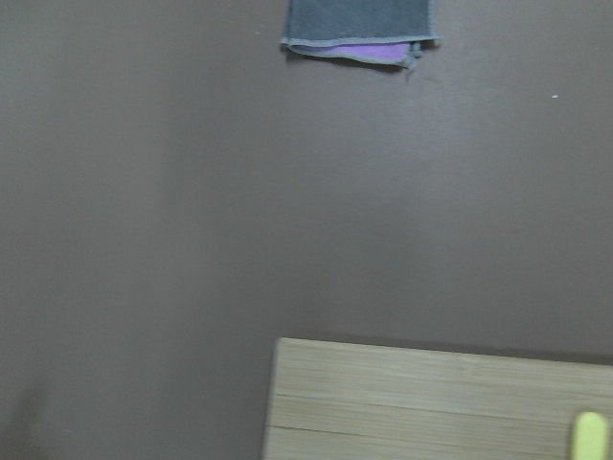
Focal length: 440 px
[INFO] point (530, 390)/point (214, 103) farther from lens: point (214, 103)
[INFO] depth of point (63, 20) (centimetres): 42.5
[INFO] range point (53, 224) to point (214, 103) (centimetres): 17.8
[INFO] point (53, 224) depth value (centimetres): 39.0
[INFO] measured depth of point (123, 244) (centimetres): 38.3
